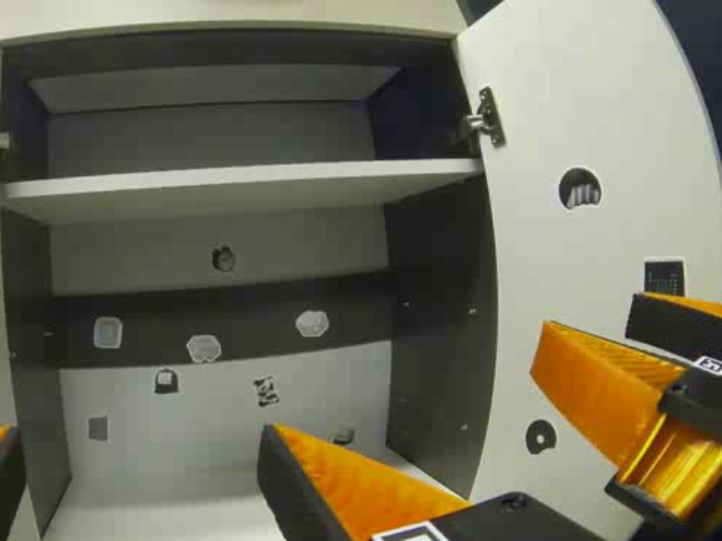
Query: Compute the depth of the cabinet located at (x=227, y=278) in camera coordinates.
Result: 606 millimeters
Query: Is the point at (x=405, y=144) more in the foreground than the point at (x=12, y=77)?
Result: No
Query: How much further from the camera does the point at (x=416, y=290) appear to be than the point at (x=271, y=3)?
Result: 279 millimeters
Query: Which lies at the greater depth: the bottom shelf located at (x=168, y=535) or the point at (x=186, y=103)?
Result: The point at (x=186, y=103)
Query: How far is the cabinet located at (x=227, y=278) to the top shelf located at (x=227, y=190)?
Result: 234 millimeters
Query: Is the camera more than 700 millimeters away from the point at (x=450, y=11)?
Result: No
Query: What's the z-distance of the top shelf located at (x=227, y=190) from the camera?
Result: 399 millimeters
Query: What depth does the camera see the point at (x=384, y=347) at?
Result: 713 millimeters
